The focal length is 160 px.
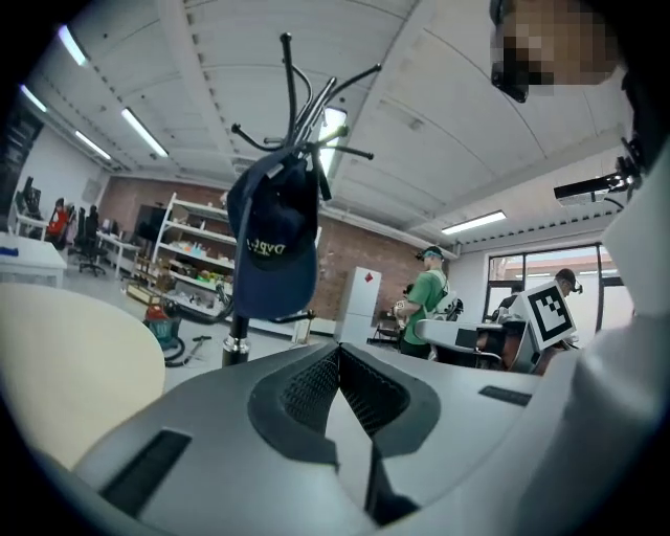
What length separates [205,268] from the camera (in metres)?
2.511

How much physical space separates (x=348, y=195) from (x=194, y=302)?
11.287 ft

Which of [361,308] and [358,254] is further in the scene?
[358,254]

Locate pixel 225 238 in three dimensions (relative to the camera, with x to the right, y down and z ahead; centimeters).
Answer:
(-183.8, -45.8, 227.2)

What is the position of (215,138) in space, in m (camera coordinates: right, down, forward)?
(-1.742, -1.817, 1.547)

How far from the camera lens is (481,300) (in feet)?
10.000

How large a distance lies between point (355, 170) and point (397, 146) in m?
0.785

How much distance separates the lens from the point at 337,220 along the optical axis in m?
3.391

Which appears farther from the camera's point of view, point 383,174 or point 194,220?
point 194,220

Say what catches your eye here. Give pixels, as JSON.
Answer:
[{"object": "cap", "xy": [274, 245]}]

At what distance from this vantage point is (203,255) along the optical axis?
7.269 ft

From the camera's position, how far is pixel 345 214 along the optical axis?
3028mm

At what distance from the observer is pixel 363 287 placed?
9.279ft

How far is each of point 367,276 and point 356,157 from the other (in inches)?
77.35

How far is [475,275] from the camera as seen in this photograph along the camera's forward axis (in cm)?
327.4

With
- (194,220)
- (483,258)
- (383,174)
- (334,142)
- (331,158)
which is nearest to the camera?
(334,142)

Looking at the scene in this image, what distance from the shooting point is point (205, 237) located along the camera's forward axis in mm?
2468

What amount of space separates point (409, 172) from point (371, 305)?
2278 mm
